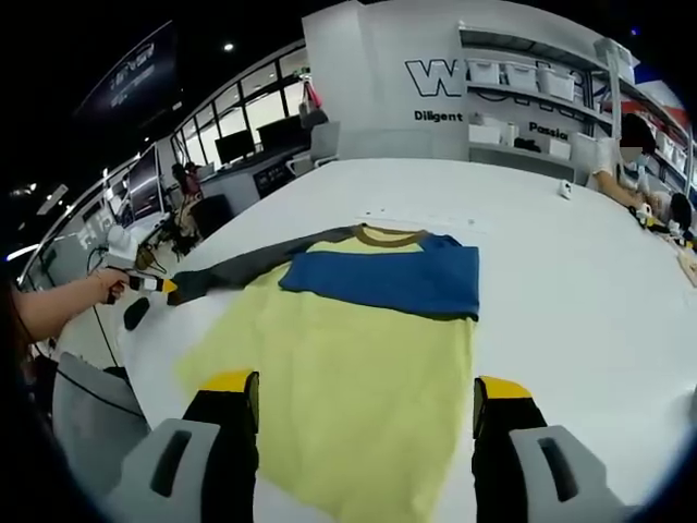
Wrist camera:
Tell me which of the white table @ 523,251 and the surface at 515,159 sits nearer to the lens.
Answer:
The white table @ 523,251.
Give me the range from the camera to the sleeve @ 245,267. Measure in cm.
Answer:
Approximately 38.5 centimetres.
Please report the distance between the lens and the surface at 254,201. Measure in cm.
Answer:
Approximately 204.4 centimetres.
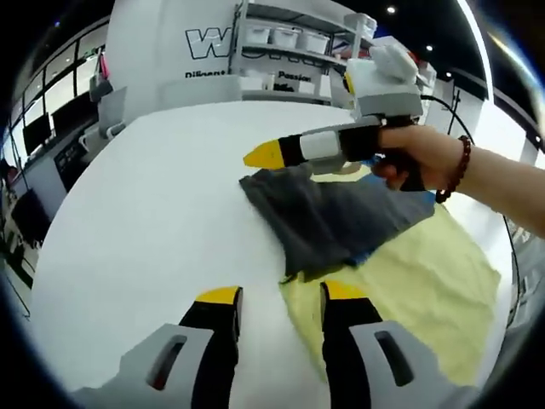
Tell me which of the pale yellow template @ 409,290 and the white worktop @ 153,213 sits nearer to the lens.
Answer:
The pale yellow template.
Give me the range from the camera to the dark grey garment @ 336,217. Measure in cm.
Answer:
Approximately 19.5 centimetres.
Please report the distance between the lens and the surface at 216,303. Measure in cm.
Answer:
Approximately 8.2 centimetres.
